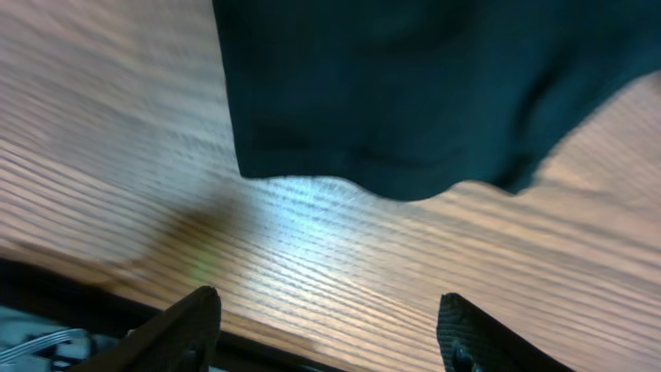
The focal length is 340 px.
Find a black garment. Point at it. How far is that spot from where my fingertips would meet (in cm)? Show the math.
Where the fingertips would meet: pixel (328, 305), depth ≈ 9.5 cm
Black garment: pixel (411, 96), depth ≈ 14.4 cm
Forward = object depth - fingertip depth = 14.4 - 9.5 = 4.9 cm
Right of the fingertips ≈ 3.5 cm
Down from the fingertips ≈ -7.2 cm
Distance = sqrt(forward^2 + right^2 + down^2) = sqrt(4.9^2 + 3.5^2 + (-7.2)^2) = 9.4 cm
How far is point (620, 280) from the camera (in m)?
0.202
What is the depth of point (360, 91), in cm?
14.3
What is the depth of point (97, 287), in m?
0.209
